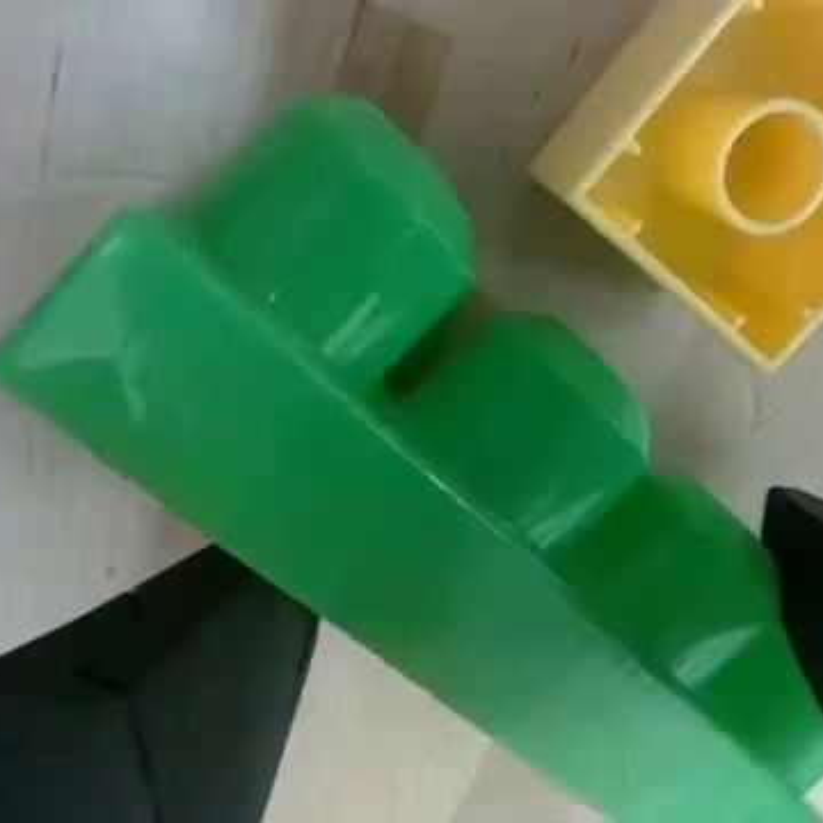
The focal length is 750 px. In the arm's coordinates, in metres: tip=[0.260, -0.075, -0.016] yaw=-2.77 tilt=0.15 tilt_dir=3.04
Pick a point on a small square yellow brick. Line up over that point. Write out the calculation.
Small square yellow brick: pixel (762, 170)
Going straight down, the gripper lands at: (560, 534)
Gap right in the image ≈ 0.014 m
Gap up in the image ≈ 0.053 m
Image right, in the arm's axes = (cos(yaw), sin(yaw)) = (cos(-2.77), sin(-2.77)) = (-0.932, -0.363)
Image up, in the arm's axes = (-sin(yaw), cos(yaw)) = (0.363, -0.932)
Move = gap right × image right + gap up × image up = 0.014 × (-0.932, -0.363) + 0.053 × (0.363, -0.932) = (0.006, -0.054) m
Target = tip + move = (0.260, -0.075) + (0.006, -0.054) = (0.266, -0.129) m
Length of the move = √(0.006² + (-0.054)²) = 0.054 m
Lined up before the move (within 0.02 m)? 0.054 ≥ 0.02, so no
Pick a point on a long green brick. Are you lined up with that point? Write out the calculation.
Long green brick: pixel (451, 549)
Going straight down, the gripper lands at: (560, 534)
Gap right in the image ≈ -0.018 m
Gap up in the image ≈ 0.021 m (as if seen from straight overhead; perspective puts the point's pixel below the landing spot)
Image right, in the arm's axes = (cos(yaw), sin(yaw)) = (cos(-2.77), sin(-2.77)) = (-0.932, -0.363)
Image up, in the arm's axes = (-sin(yaw), cos(yaw)) = (0.363, -0.932)
Move = gap right × image right + gap up × image up = -0.018 × (-0.932, -0.363) + 0.021 × (0.363, -0.932) = (0.024, -0.013) m
Target = tip + move = (0.260, -0.075) + (0.024, -0.013) = (0.284, -0.088) m
Length of the move = √(0.024² + (-0.013)²) = 0.027 m
Lined up (within 0.02 m)? 0.027 ≥ 0.02, so no
